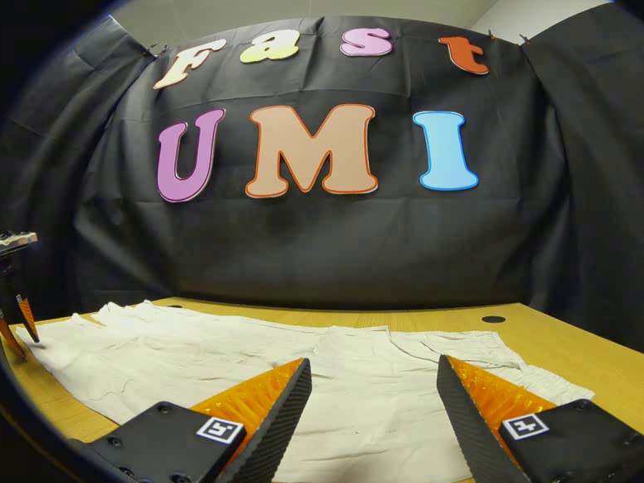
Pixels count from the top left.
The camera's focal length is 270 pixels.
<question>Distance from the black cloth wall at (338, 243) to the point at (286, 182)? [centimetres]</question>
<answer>24.2 centimetres</answer>
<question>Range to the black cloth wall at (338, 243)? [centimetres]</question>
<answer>69.7 centimetres</answer>
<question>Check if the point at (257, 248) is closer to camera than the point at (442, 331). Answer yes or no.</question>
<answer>No</answer>
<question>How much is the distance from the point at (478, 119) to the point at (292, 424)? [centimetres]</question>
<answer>86.8 centimetres</answer>
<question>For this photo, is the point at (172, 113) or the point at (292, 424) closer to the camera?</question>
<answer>The point at (292, 424)</answer>
